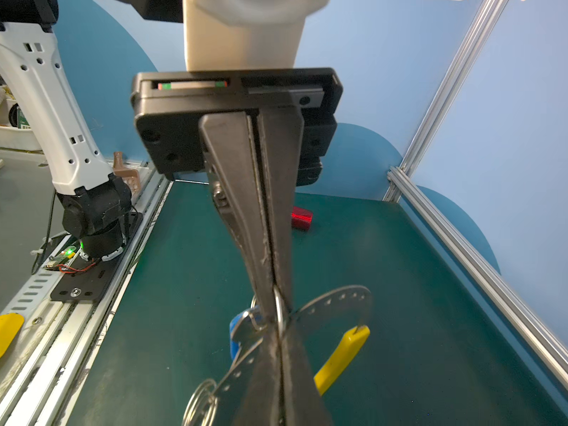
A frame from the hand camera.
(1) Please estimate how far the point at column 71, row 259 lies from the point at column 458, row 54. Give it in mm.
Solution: About 971 millimetres.
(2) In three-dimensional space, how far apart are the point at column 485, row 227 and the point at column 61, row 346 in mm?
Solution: About 829 millimetres.
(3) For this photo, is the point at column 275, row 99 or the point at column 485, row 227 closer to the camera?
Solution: The point at column 275, row 99.
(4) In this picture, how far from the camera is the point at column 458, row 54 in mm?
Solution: About 617 millimetres.
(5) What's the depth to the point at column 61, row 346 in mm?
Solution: About 327 millimetres.
